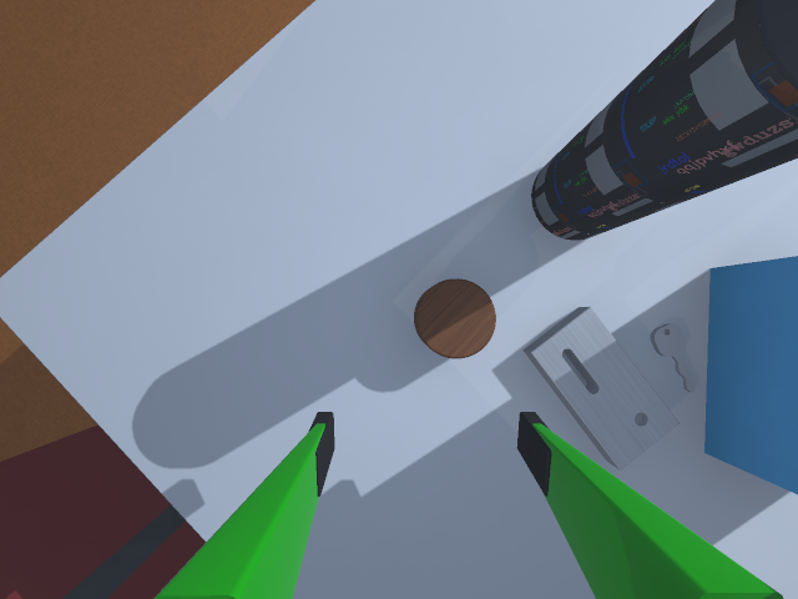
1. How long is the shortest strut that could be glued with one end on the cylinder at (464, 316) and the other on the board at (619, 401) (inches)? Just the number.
1.1
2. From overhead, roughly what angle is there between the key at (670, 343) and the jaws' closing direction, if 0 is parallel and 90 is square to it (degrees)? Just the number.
67
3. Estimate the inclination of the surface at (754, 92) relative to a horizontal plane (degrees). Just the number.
90
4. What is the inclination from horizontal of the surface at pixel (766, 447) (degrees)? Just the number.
90
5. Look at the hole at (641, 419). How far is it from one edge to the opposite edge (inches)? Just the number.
0.3
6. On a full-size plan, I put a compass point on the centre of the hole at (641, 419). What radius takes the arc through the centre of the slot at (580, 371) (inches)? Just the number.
1.7
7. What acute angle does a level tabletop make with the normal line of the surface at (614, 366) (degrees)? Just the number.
90
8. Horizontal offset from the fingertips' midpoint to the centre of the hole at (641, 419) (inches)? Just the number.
5.0
